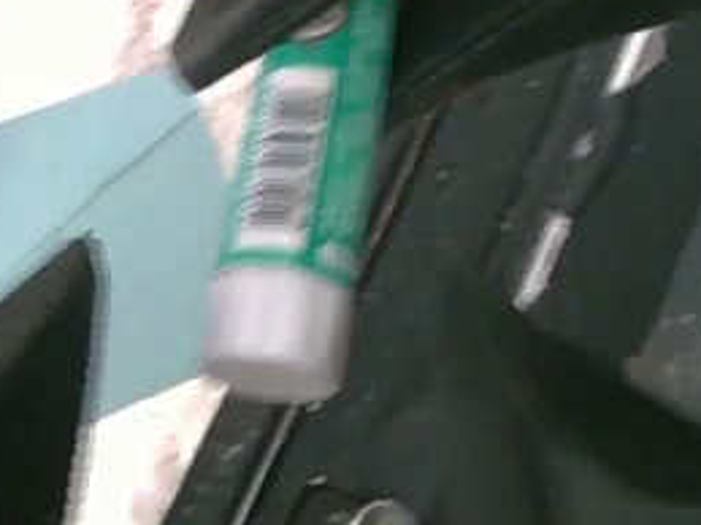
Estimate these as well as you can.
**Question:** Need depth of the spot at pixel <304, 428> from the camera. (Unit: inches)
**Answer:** 16.2

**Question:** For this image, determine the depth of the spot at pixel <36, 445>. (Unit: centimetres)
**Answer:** 10.7

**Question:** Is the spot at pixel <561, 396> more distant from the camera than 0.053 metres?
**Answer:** yes

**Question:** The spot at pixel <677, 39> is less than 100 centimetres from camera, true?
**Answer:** yes

